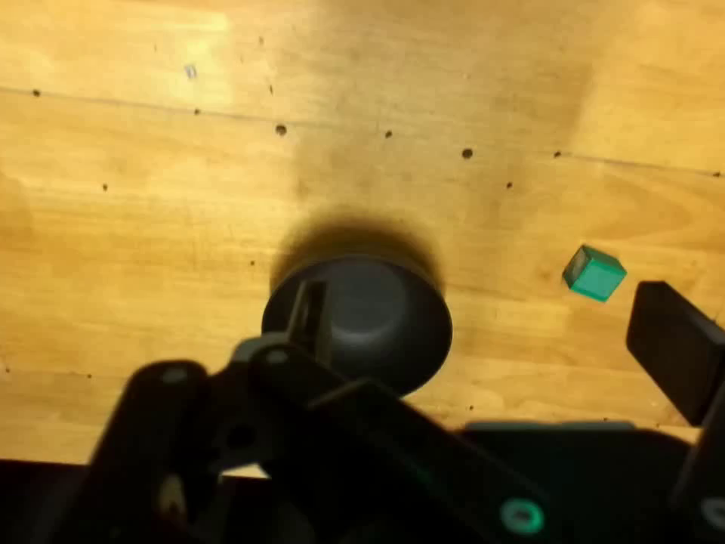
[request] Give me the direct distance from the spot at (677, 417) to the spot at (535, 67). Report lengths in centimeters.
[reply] 42.5 cm.
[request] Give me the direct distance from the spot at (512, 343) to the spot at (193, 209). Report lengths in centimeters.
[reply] 34.0 cm.
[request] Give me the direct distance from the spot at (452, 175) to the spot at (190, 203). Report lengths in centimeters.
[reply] 23.9 cm.
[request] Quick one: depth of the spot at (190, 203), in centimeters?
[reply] 51.4 cm.
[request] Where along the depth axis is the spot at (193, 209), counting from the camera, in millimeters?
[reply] 516 mm.
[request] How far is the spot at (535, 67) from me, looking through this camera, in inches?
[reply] 17.4 in.
